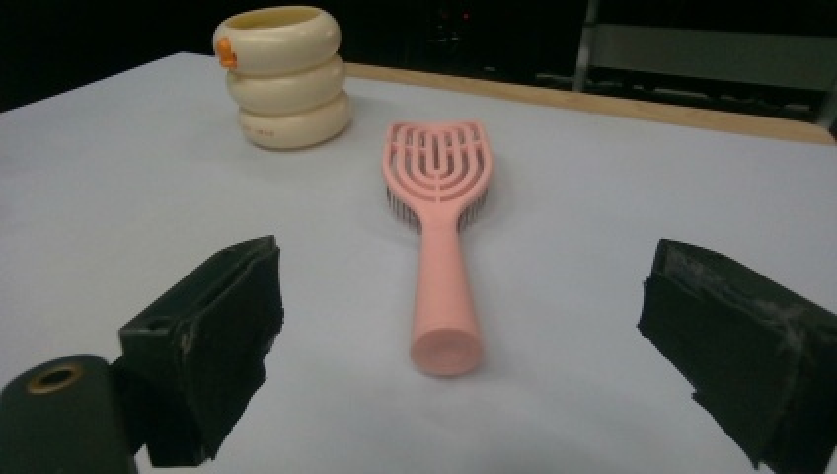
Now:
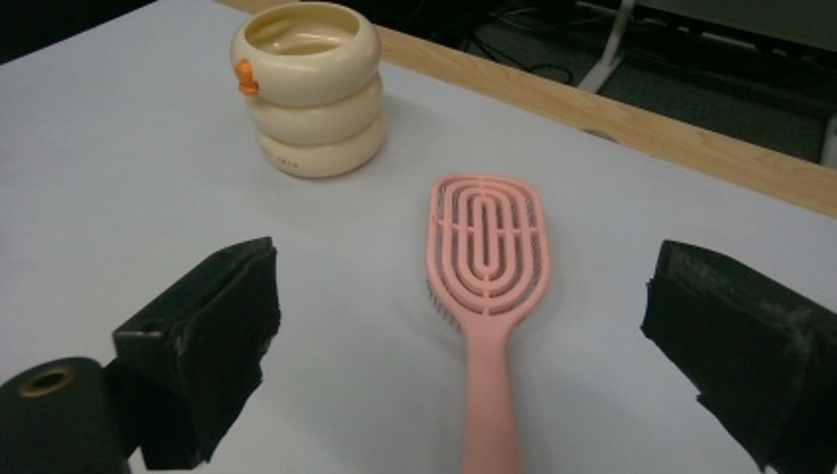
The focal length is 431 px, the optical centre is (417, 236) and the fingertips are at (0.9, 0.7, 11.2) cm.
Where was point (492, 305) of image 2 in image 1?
[443, 194]
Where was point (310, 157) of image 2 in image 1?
[283, 126]
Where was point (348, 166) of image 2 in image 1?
[318, 138]
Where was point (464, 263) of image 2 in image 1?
[417, 169]
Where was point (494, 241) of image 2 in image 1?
[443, 155]
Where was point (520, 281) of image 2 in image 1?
[467, 175]
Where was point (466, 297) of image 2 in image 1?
[421, 191]
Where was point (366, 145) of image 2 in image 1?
[333, 120]
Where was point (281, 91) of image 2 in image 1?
[255, 61]
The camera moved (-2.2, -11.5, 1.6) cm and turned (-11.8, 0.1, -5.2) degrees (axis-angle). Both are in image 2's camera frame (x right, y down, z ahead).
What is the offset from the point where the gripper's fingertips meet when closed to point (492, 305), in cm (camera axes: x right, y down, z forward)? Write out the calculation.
Same point in image 1: (443, 194)
Lens distortion: small
With the camera's turn undone = (443, 194) rotated by (11.8, -0.1, 5.2) degrees = (451, 104)
Disparity in y = 104 - 305 = -201 px
Pixels from centre = 104 - 236 = -132 px
Depth = (focal length × move down - pixels from centre × move ahead) / disparity = (431 × (-11.5) - (-132) × 1.6) / (-201) = (-4956.5 - (-211.2)) / (-201) = -4745.3 / (-201) = 23.6 cm
Right of the camera = (x - centre x) × depth / focal length = (492 - 417) × 23.6 / 431 = 4.1 cm
Down from the camera = (y - centre y) × depth / focal length = (305 - 236) × 23.6 / 431 = 3.8 cm
Offset = (right, down, depth) - fingertips = (4.1, 3.8, 23.6) - (0.9, 0.7, 11.2) = (3.2, 3.1, 12.4) cm
Would closing now pinch that exact spot? no
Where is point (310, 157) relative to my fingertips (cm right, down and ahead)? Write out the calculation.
Same point in image 1: (283, 126)
Lens distortion: small
With the camera's turn undone = (283, 126) rotated by (11.8, -0.1, 5.2) degrees = (287, 11)
Disparity in y = 11 - 157 = -146 px
Pixels from centre = 11 - 236 = -225 px
Depth = (focal length × move down - pixels from centre × move ahead) / disparity = (431 × (-11.5) - (-225) × 1.6) / (-146) = (-4956.5 - (-360)) / (-146) = -4596.5 / (-146) = 31.5 cm
Right of the camera = (x - centre x) × depth / focal length = (310 - 417) × 31.5 / 431 = -7.8 cm
Down from the camera = (y - centre y) × depth / focal length = (157 - 236) × 31.5 / 431 = -5.8 cm
Offset = (right, down, depth) - fingertips = (-7.8, -5.8, 31.5) - (0.9, 0.7, 11.2) = (-8.7, -6.5, 20.3) cm
Would closing now pinch that exact spot? no
